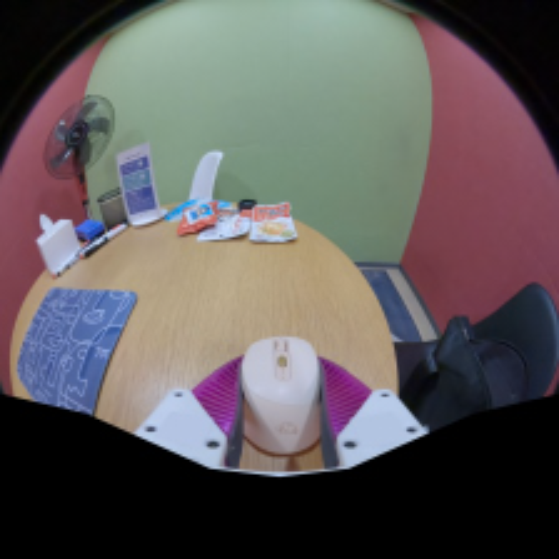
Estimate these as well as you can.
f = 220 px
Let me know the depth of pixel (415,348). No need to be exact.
Estimated at 49 cm.

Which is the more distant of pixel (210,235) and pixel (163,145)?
Pixel (163,145), it's more distant.

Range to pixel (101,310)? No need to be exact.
Somewhere near 23 cm.

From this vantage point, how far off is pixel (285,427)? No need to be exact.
11 cm from the camera.

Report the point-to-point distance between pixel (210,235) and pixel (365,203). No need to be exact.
116 cm

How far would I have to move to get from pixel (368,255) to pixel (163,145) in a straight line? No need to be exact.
Straight line: 156 cm.

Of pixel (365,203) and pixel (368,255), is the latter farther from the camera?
yes

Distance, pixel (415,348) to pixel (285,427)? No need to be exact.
Best guess: 53 cm.

